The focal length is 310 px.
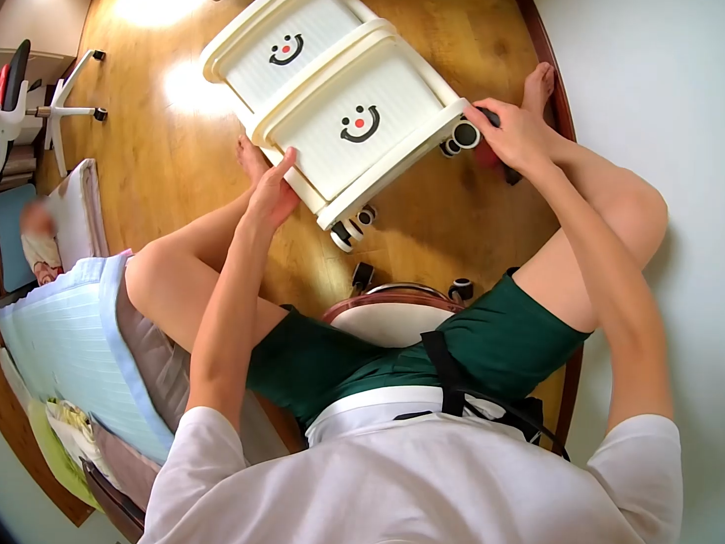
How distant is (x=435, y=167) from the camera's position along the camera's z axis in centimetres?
69.0

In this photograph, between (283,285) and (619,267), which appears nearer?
(619,267)

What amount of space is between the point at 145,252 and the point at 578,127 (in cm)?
90.8

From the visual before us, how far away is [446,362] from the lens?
0.410 metres

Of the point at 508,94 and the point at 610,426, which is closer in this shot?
the point at 610,426

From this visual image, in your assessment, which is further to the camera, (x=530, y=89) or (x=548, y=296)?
(x=530, y=89)

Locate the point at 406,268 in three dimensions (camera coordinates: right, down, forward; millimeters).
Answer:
(112, -9, 773)

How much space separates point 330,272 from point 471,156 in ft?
1.542

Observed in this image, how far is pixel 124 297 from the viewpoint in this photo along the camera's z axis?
0.384m

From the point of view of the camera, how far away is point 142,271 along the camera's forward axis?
14.09 inches

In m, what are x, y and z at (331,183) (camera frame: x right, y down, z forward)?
(-0.046, -0.128, 0.426)

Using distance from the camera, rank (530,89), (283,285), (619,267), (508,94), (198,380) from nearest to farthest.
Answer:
(619,267), (198,380), (530,89), (508,94), (283,285)

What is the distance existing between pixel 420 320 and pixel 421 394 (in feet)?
0.588

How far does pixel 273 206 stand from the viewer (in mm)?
431

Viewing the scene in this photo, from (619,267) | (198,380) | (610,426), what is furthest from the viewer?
(198,380)

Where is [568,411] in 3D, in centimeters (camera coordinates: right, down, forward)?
(65.8, 47.0, 74.6)

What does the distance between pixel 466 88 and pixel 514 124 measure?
44.1 cm

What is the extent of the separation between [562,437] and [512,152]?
3.304 ft

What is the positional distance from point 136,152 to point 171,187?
0.245m

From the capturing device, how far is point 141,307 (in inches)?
14.13

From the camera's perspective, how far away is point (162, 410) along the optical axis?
406 mm

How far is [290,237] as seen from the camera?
0.817m

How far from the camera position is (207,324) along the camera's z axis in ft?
1.166
